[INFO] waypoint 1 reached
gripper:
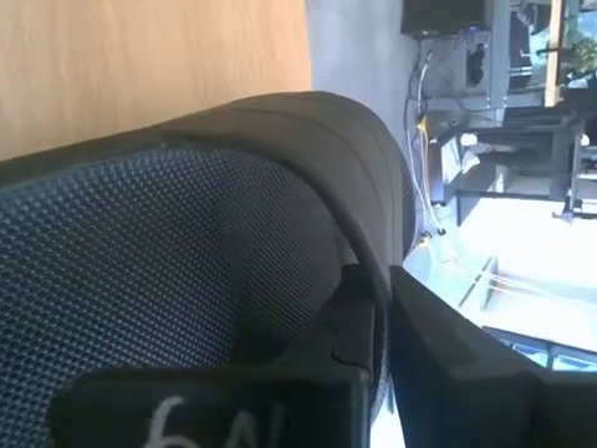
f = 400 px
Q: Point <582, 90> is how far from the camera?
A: 258 centimetres
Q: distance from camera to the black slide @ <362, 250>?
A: 9 centimetres
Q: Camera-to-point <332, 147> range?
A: 10 centimetres
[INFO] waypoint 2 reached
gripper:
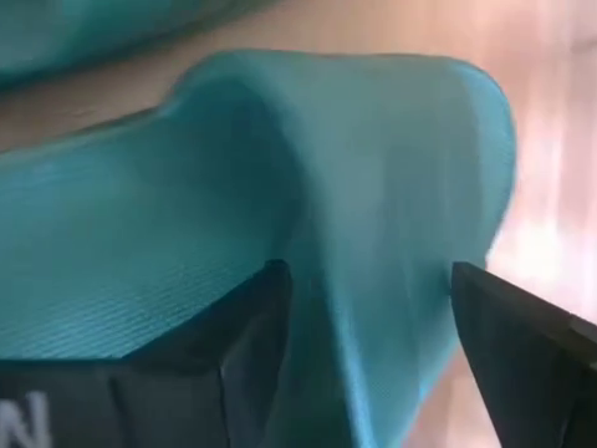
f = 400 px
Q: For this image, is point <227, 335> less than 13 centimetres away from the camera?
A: yes
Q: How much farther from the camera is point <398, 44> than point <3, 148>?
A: 7 centimetres
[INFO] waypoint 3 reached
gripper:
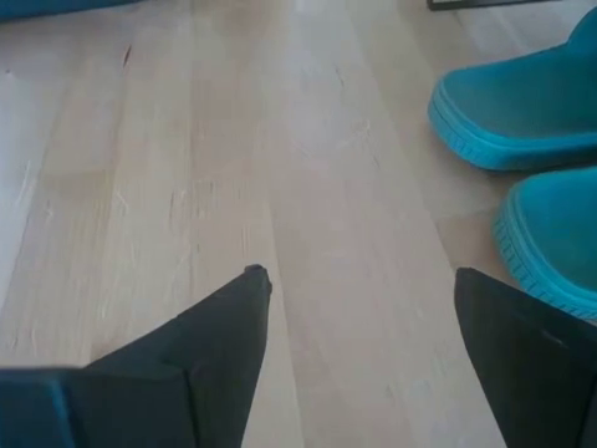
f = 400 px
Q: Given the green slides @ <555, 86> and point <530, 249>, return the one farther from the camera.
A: the green slides @ <555, 86>
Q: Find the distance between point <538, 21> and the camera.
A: 35 centimetres
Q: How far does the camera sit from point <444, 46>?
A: 33 centimetres
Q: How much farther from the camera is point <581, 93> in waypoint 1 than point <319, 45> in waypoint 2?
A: 243 centimetres
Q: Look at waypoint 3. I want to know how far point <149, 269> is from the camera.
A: 22 centimetres
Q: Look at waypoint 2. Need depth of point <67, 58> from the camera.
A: 10 centimetres
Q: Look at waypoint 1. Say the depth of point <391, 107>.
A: 240 centimetres
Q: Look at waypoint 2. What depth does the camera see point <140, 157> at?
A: 10 centimetres
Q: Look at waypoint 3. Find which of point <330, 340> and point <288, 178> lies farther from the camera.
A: point <288, 178>
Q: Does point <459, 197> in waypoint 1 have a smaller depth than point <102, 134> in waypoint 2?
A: no
